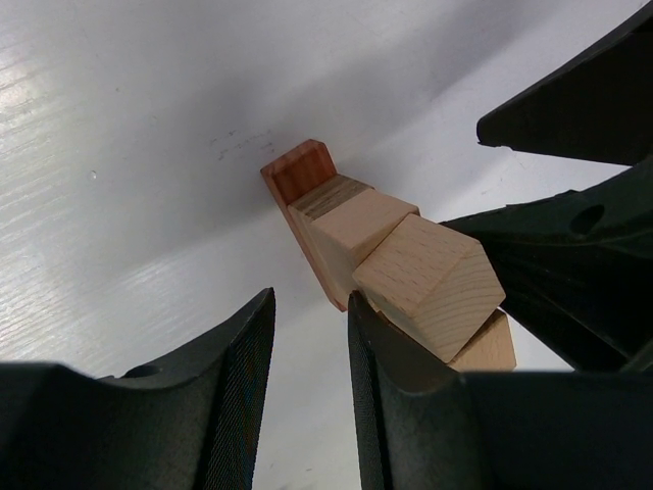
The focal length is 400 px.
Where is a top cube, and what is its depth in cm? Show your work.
Position in the image: (429, 281)
Opposite edges: (385, 239), (483, 323)
Apparent size = √((483 − 385)² + (323 − 239)²) = 129 px
Physical size ≈ 4.0 cm
Distance from the camera = focal length × physical size / apparent size = 400 × 4.0 / 129 = 12.4 cm
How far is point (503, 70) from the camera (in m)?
0.23
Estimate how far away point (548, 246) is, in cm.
11.0
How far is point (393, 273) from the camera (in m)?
0.12
